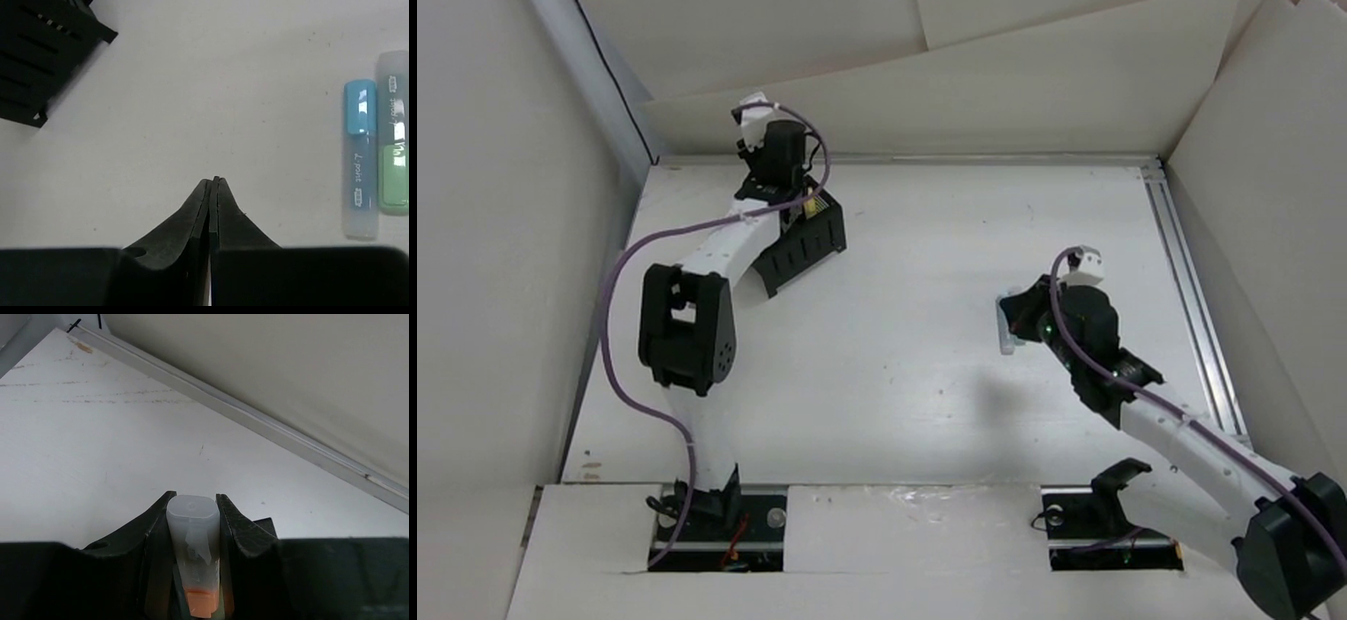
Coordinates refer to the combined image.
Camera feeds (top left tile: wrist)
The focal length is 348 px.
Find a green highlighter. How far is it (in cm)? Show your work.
Position in the image: (396, 143)
Edges: (394, 52), (397, 215)
Apparent size = sqrt((397 - 394)**2 + (215 - 52)**2) = 163 px
Physical size ~ 12.0 cm
Depth = focal length * physical size / apparent size = 348 * 12.0 / 163 = 25.6 cm
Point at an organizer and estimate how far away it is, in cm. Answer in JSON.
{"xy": [21, 46], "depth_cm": 40.0}
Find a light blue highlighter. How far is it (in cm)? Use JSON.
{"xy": [361, 158], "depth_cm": 25.0}
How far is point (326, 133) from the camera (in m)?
0.281
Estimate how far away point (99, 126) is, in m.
0.434
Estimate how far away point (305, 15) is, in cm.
31.5
